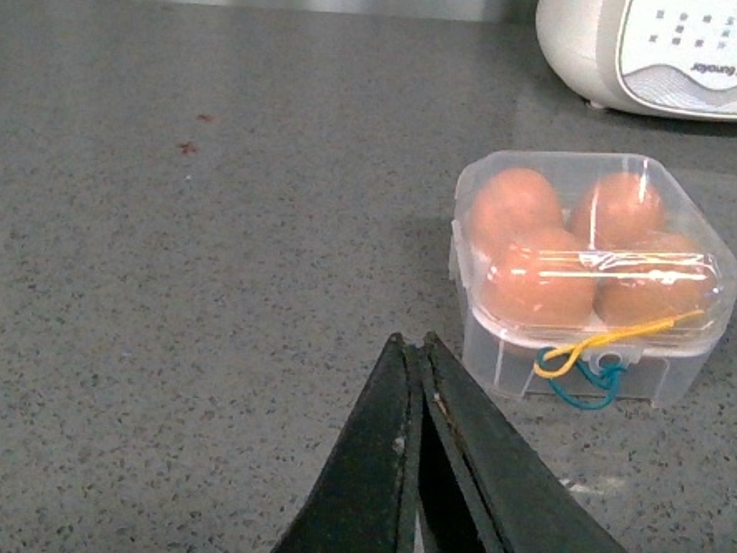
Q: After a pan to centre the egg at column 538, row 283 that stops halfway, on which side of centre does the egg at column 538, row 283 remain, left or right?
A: right
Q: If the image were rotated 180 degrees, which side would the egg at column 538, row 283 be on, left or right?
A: left
